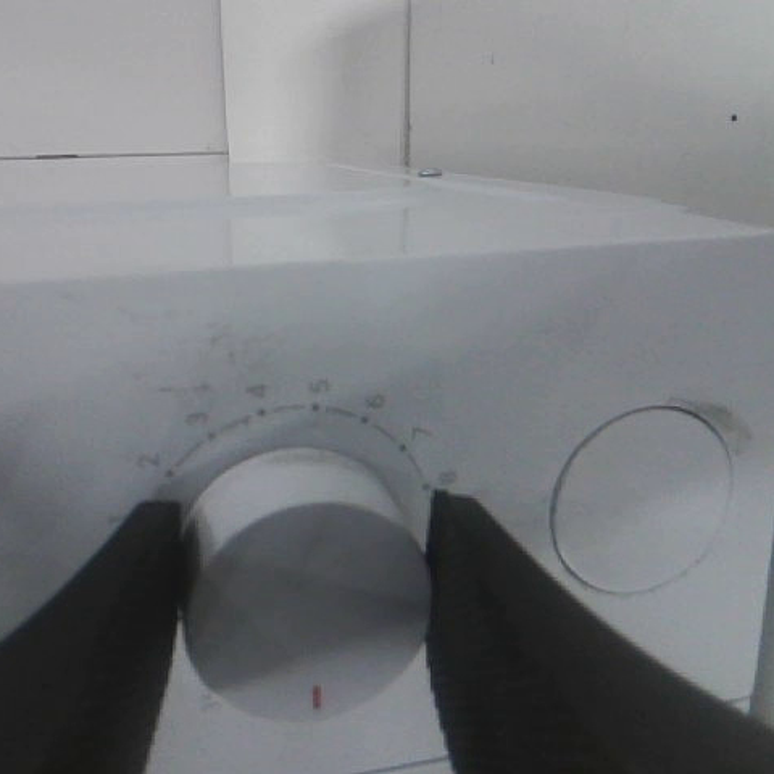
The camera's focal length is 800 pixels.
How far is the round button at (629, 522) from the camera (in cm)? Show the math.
Physical size ≈ 3.6 cm
Edges: (597, 590), (683, 408)
Apparent size = √((683 − 597)² + (590 − 408)²) = 201 px
Distance = focal length × physical size ÷ apparent size = 800 × 3.6 ÷ 201 = 14.3 cm
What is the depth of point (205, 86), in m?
0.893
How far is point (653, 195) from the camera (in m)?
0.208
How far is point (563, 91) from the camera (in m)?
0.247
